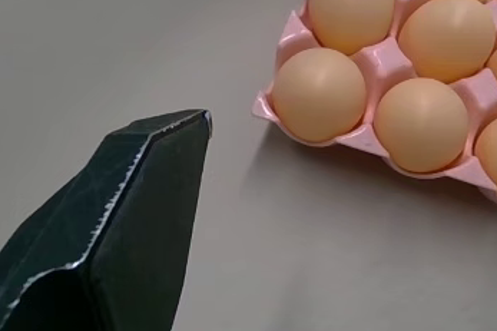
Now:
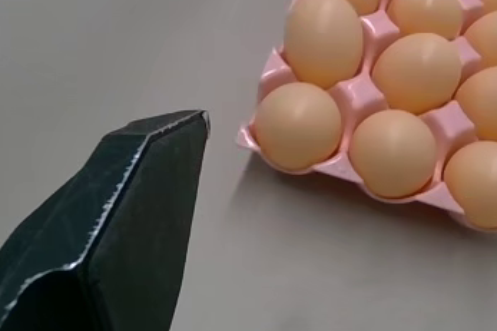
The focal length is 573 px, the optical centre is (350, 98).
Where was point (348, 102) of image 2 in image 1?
[373, 69]
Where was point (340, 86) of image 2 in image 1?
[364, 52]
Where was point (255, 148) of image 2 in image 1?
[273, 118]
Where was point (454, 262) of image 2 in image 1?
[484, 242]
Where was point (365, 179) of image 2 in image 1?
[391, 153]
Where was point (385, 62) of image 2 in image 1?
[413, 26]
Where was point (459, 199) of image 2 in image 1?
[491, 175]
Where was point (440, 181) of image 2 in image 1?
[471, 155]
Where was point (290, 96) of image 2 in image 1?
[310, 63]
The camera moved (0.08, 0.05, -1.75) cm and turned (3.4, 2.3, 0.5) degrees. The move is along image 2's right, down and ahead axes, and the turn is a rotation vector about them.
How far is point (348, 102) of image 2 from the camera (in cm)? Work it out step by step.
Same point in image 1: (373, 69)
Lens distortion: small
Without the rotation = (373, 69) rotated by (-3.4, -2.3, -0.5) degrees = (350, 103)
Disparity in x = 350 - 348 = 2 px, too small to triangulate
Depth by eye: about 26.1 cm
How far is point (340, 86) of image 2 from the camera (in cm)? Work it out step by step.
Same point in image 1: (364, 52)
Lens distortion: small
Without the rotation = (364, 52) rotated by (-3.4, -2.3, -0.5) degrees = (341, 86)
Disparity in x = 341 - 340 = 1 px, too small to triangulate
Depth by eye: about 26.6 cm
